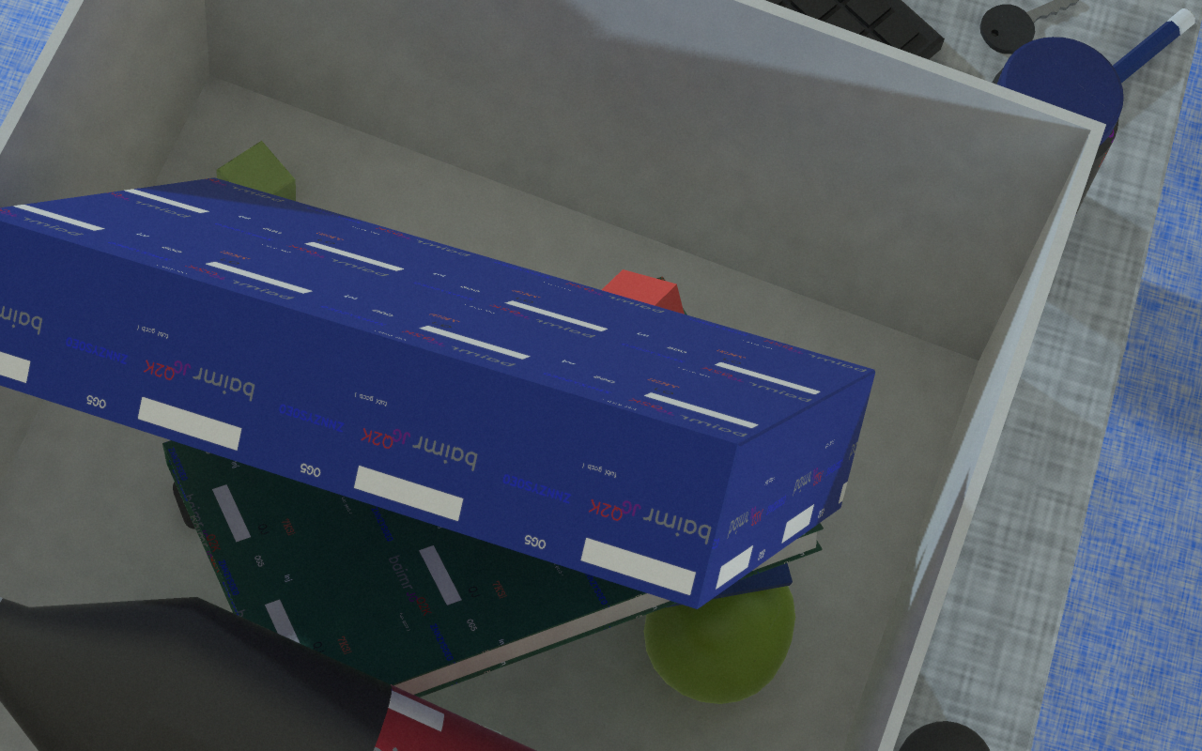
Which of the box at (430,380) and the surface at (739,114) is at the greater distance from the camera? surface at (739,114)
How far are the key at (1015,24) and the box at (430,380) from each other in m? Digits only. 0.56
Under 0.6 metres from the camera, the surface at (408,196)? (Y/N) N
